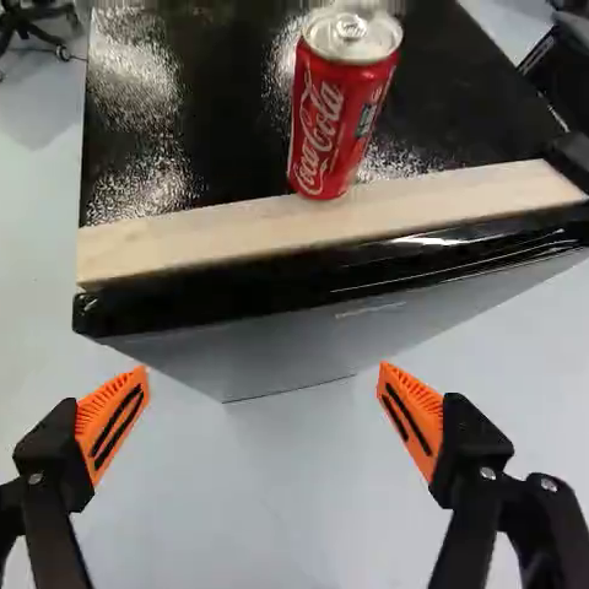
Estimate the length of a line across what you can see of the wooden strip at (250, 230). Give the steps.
Physical size: about 42.0 cm
Opposite edges: (76, 259), (567, 179)
Size in pixels = sqrt((567 - 76)^2 + (259 - 179)^2) = 497 px
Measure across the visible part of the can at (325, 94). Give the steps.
Physical size: about 5.5 cm
Opposite edges: (293, 85), (380, 111)
Size in pixels = sqrt((380 - 293)^2 + (111 - 85)^2) = 91 px
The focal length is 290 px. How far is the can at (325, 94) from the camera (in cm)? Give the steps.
Depth = focal length * physical size / size in pixels = 290 * 5.5 / 91 = 17.5 cm
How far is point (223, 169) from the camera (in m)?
0.251
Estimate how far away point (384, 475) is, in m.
0.862
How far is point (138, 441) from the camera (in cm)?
88.3
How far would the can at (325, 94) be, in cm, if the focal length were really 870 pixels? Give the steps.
Depth = focal length * physical size / size in pixels = 870 * 5.5 / 91 = 52.6 cm
